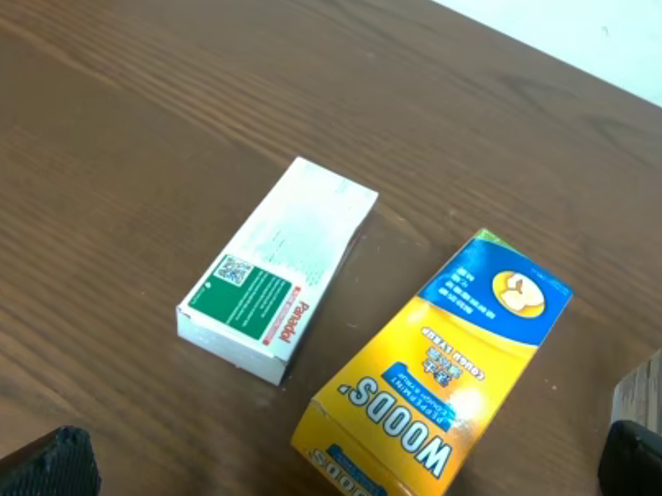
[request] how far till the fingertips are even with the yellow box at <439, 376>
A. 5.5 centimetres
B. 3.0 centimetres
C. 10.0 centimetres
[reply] C
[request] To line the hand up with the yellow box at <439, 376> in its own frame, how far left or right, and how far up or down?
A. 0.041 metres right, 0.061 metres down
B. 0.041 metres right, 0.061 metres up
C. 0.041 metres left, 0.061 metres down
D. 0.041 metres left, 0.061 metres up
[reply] A
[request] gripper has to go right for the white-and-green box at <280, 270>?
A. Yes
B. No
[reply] B
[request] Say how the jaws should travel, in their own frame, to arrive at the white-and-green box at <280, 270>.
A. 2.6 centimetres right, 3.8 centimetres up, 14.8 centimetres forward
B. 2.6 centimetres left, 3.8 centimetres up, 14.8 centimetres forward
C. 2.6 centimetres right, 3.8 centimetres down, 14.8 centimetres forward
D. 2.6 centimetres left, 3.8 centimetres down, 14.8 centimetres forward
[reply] D
